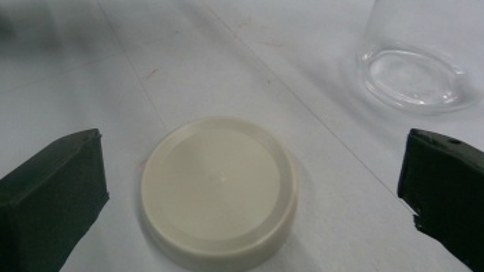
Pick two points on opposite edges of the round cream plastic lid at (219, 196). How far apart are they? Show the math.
Physical span: about 7.9 cm
Endpoints: (140, 196), (297, 196)
Apparent span = 297 - 140 = 157 px
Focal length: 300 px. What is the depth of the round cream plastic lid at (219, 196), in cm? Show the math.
Depth = focal length * physical span / apparent span = 300 * 7.9 / 157 = 15.1 cm
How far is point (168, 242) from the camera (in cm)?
13.7
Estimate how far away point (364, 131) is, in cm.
19.2
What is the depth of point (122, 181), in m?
0.177
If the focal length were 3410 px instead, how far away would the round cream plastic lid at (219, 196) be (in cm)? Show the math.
Depth = focal length * physical span / apparent span = 3410 * 7.9 / 157 = 171.6 cm
